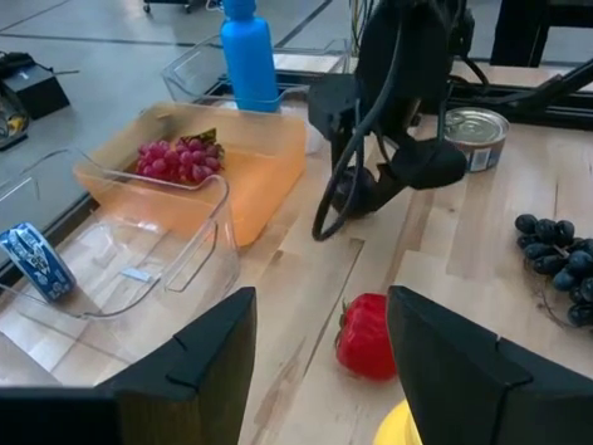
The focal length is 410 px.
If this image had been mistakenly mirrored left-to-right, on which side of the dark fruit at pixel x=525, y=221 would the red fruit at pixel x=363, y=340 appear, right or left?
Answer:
Right.
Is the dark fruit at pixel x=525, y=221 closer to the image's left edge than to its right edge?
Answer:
No.
